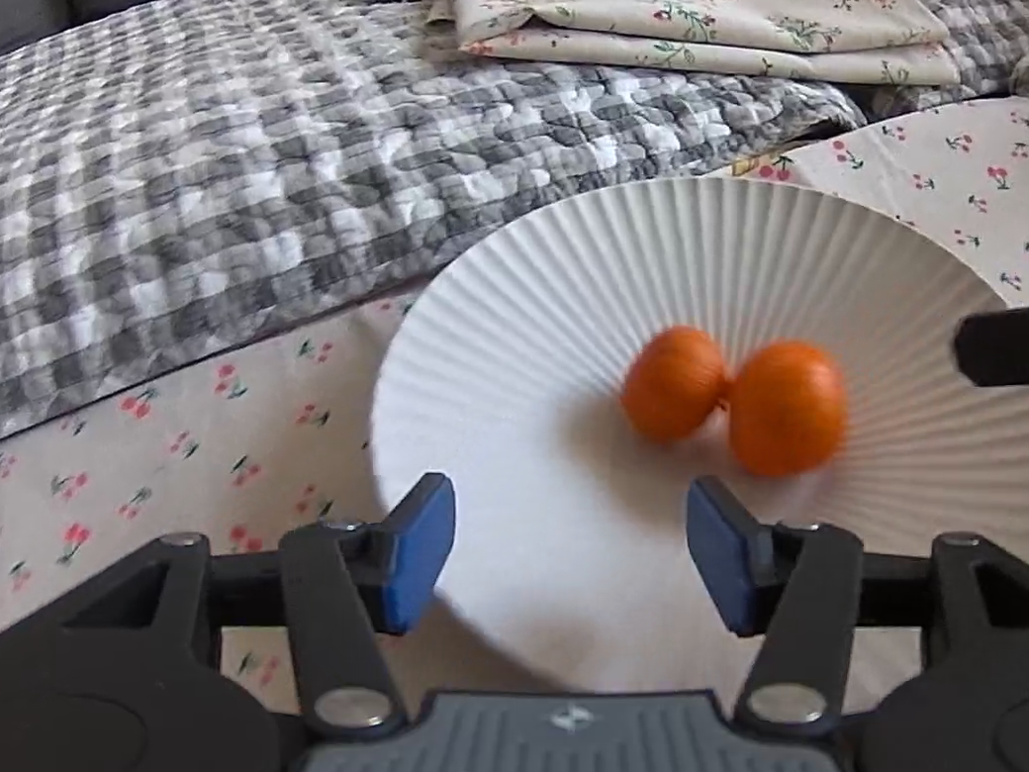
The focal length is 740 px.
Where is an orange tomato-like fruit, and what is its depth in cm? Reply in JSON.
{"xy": [785, 400], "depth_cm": 20.8}
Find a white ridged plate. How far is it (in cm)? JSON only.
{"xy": [570, 569], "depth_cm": 18.8}
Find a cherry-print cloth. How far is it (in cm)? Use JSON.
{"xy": [987, 176], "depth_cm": 34.2}
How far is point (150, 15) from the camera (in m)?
0.559
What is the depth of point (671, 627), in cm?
17.1
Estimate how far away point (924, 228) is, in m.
0.325
